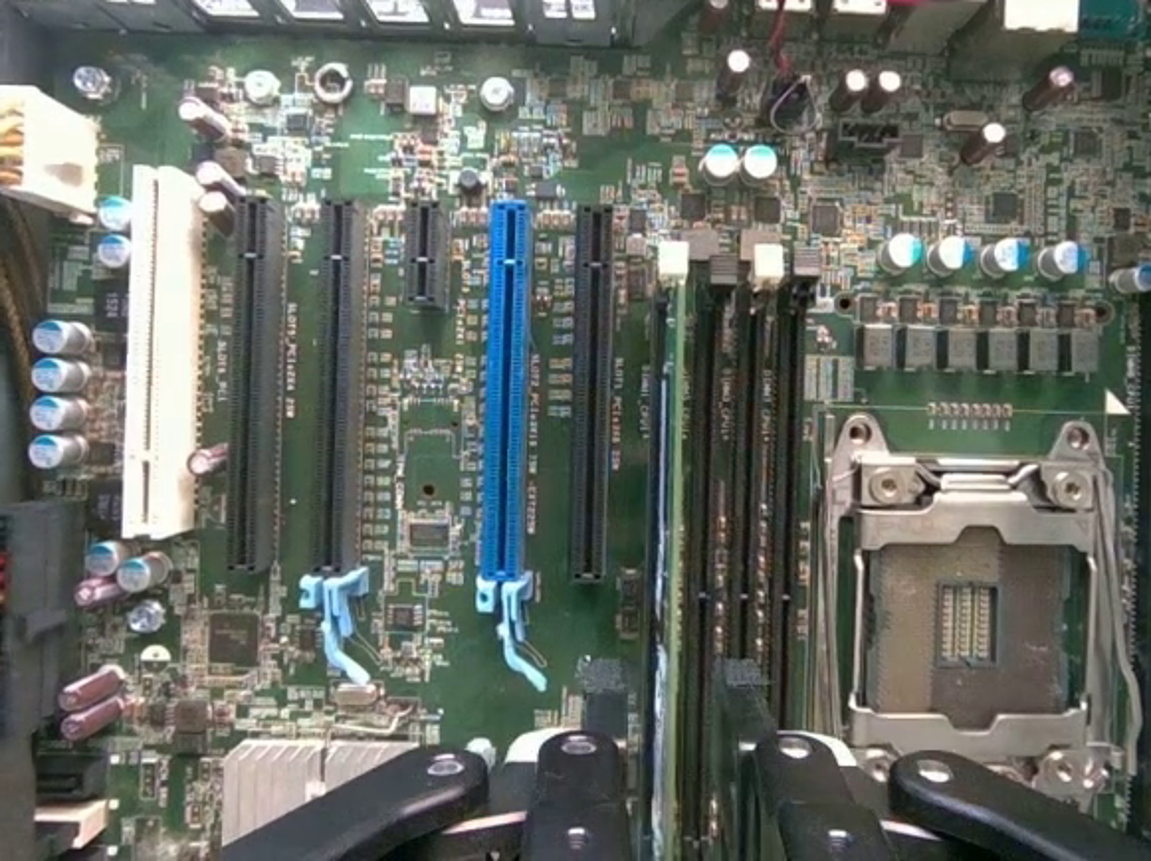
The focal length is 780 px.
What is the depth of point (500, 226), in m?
0.188
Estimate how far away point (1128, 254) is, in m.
0.200
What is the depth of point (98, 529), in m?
0.189
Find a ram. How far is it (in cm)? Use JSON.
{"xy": [672, 507], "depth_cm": 18.6}
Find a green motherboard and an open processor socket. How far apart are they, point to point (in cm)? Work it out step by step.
Green motherboard: at (418, 131), depth ~ 19.6 cm
Open processor socket: at (971, 594), depth ~ 19.6 cm
Gap across the image ~ 18.2 cm
Depth gap = 19.6 - 19.6 = 0.0 cm
Straight-line distance = sqrt(gap across the image**2 + depth gap**2) = sqrt(18.2**2 + 0.0**2) = 18.2 cm
